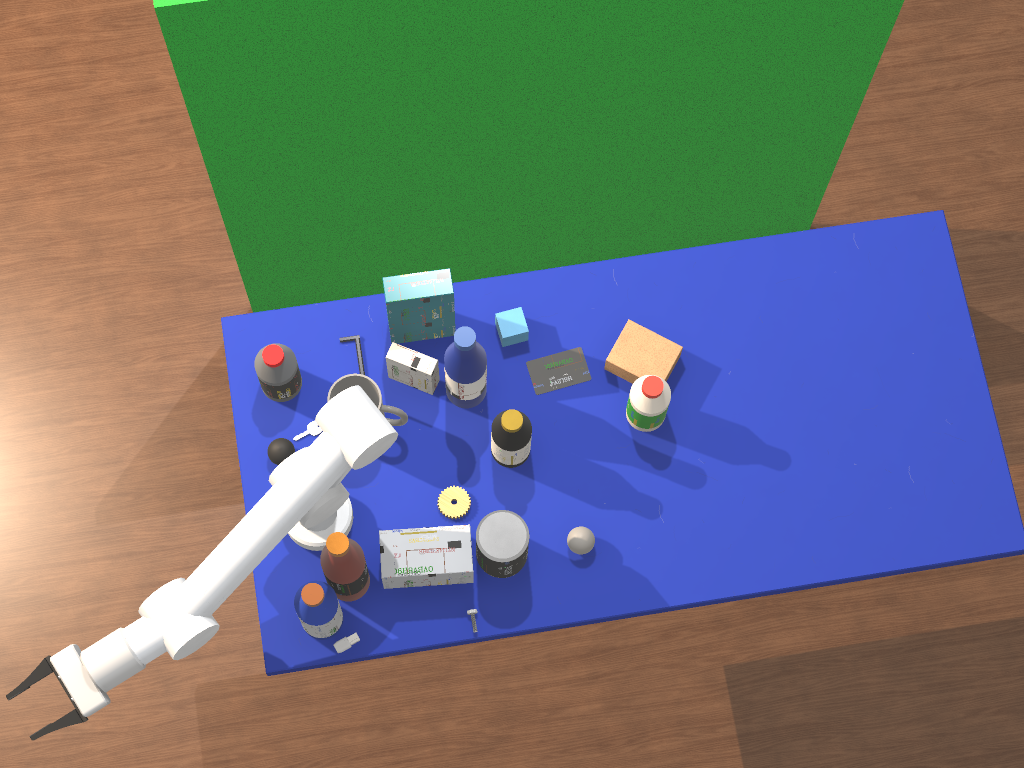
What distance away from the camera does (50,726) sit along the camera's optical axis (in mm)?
2609

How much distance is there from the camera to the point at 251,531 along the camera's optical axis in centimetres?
257.3

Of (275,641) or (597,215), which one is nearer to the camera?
(275,641)

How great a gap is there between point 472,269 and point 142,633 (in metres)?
1.404

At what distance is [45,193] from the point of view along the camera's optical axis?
12.911 ft

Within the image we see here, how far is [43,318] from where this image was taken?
151.67 inches

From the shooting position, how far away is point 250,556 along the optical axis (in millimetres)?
2581

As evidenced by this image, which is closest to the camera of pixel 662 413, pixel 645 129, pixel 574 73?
pixel 662 413

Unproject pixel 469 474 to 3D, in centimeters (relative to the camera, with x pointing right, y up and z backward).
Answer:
(-6.2, -13.1, -282.5)

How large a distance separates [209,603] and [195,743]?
1081 millimetres

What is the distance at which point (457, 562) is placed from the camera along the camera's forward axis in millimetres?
2710

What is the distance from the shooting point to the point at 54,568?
3.697 m

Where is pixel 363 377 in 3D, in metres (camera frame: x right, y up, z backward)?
(-0.210, 0.009, -2.758)

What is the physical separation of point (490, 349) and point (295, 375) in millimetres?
296

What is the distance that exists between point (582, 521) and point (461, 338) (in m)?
0.350

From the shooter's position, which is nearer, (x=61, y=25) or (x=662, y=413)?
(x=662, y=413)

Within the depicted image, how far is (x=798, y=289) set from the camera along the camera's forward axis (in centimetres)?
292.2
